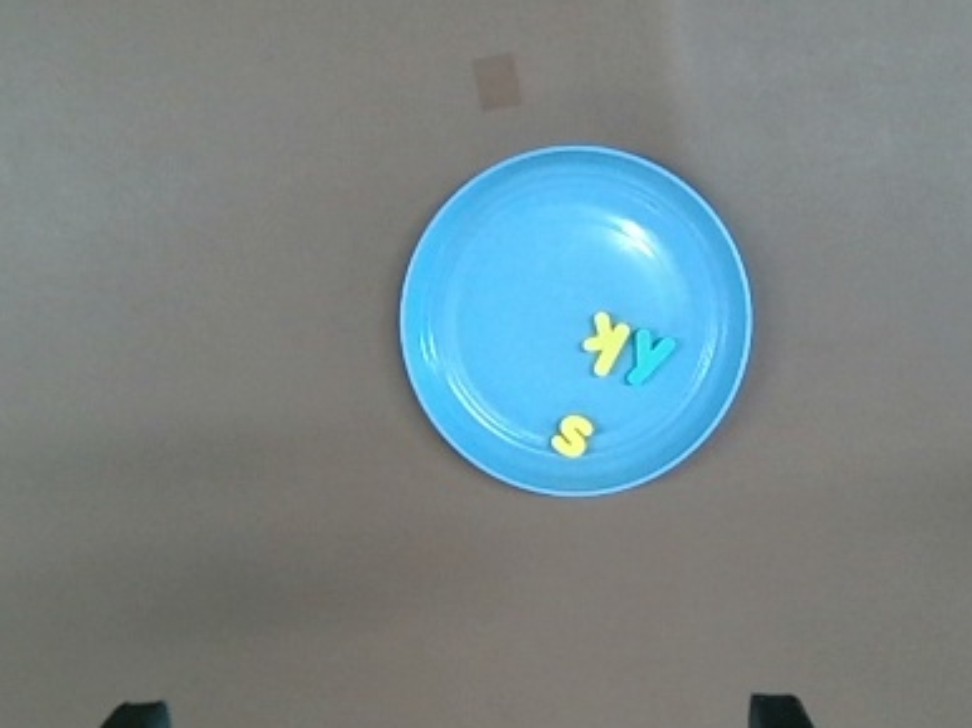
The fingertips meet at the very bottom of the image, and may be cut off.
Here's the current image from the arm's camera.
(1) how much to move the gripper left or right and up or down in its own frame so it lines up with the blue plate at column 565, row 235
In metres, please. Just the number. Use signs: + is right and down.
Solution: (0.032, -0.092)
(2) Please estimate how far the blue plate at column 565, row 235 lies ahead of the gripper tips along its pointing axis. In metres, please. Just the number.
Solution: 0.406
